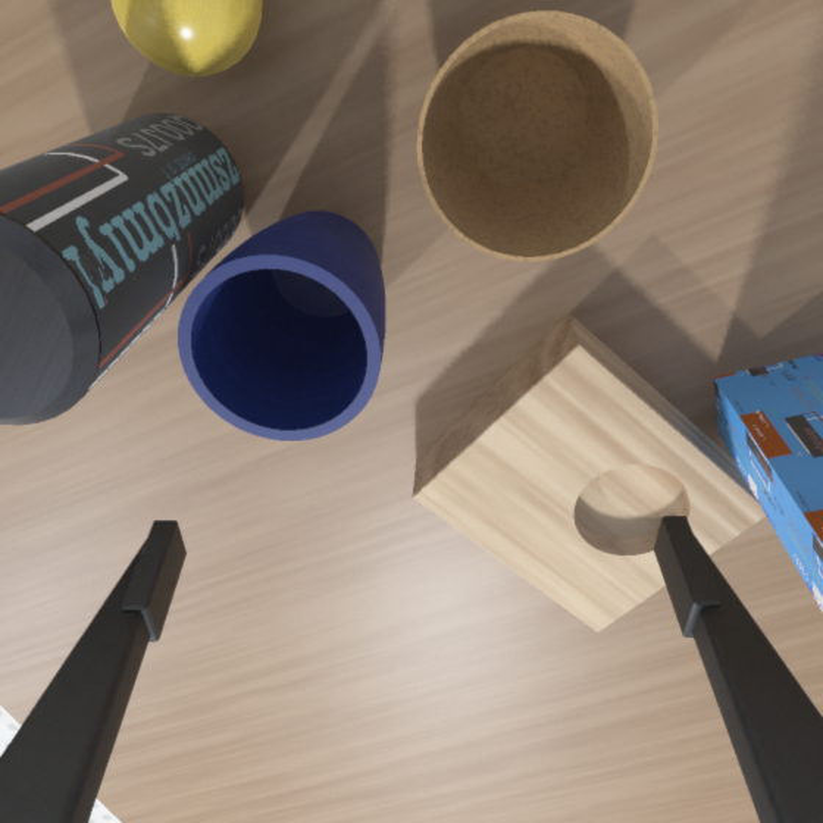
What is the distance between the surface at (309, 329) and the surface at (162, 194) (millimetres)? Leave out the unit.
92

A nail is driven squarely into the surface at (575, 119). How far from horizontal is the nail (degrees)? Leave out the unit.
90

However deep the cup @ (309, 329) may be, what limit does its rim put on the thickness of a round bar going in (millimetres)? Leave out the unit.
53

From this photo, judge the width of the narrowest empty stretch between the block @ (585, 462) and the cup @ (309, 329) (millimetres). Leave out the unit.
57

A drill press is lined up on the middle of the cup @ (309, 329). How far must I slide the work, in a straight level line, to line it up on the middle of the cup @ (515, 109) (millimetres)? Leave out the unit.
92

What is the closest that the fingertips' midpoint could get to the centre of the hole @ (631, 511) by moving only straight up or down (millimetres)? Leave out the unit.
114

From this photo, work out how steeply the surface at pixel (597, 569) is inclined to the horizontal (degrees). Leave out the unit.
0

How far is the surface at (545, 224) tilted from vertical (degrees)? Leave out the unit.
9

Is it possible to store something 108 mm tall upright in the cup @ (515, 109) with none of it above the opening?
no

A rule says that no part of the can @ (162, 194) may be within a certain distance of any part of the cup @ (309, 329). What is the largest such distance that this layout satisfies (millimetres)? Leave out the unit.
4

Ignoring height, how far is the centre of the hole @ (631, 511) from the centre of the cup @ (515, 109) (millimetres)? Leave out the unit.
156

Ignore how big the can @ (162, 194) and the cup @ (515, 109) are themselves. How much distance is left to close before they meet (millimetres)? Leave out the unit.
69

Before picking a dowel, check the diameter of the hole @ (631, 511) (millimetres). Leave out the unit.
46

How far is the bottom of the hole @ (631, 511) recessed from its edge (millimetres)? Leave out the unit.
11

